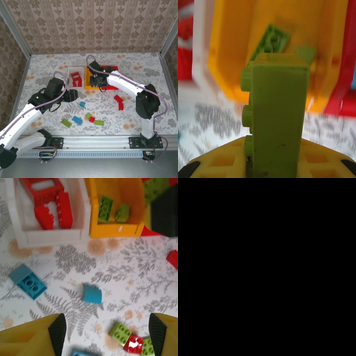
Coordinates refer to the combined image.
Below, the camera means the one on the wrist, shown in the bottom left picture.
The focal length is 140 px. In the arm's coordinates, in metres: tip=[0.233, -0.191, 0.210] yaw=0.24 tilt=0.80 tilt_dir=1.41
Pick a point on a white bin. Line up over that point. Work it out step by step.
White bin: pixel (51, 237)
Spot straight below the gripper: (67, 311)
Error right in the picture ≈ -0.039 m
Error up in the picture ≈ 0.125 m
Picture right, in the arm's axes = (cos(yaw), sin(yaw)) = (cos(0.24), sin(0.24)) = (0.971, 0.238)
Picture up, in the arm's axes = (-sin(yaw), cos(yaw)) = (-0.238, 0.971)
Move = error right × picture right + error up × picture up = -0.039 × (0.971, 0.238) + 0.125 × (-0.238, 0.971) = (-0.068, 0.112) m
New position = tip + move = (0.233, -0.191) + (-0.068, 0.112) = (0.165, -0.079) m
Distance to move = √((-0.068)² + 0.112²) = 0.131 m
Already lined up (within 0.02 m)? 0.131 ≥ 0.02, so no
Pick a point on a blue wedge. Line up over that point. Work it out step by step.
Blue wedge: pixel (91, 293)
Spot straight below the gripper: (67, 311)
Error right in the picture ≈ 0.038 m
Error up in the picture ≈ 0.032 m
Picture right, in the arm's axes = (cos(yaw), sin(yaw)) = (cos(0.24), sin(0.24)) = (0.971, 0.238)
Picture up, in the arm's axes = (-sin(yaw), cos(yaw)) = (-0.238, 0.971)
Move = error right × picture right + error up × picture up = 0.038 × (0.971, 0.238) + 0.032 × (-0.238, 0.971) = (0.029, 0.040) m
New position = tip + move = (0.233, -0.191) + (0.029, 0.040) = (0.262, -0.151) m
Distance to move = √(0.029² + 0.040²) = 0.049 m
Already lined up (within 0.02 m)? 0.049 ≥ 0.02, so no
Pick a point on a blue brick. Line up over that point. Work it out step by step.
Blue brick: pixel (28, 281)
Spot straight below the gripper: (67, 311)
Error right in the picture ≈ -0.069 m
Error up in the picture ≈ 0.049 m
Picture right, in the arm's axes = (cos(yaw), sin(yaw)) = (cos(0.24), sin(0.24)) = (0.971, 0.238)
Picture up, in the arm's axes = (-sin(yaw), cos(yaw)) = (-0.238, 0.971)
Move = error right × picture right + error up × picture up = -0.069 × (0.971, 0.238) + 0.049 × (-0.238, 0.971) = (-0.079, 0.031) m
New position = tip + move = (0.233, -0.191) + (-0.079, 0.031) = (0.154, -0.160) m
Distance to move = √((-0.079)² + 0.031²) = 0.085 m
Already lined up (within 0.02 m)? 0.085 ≥ 0.02, so no
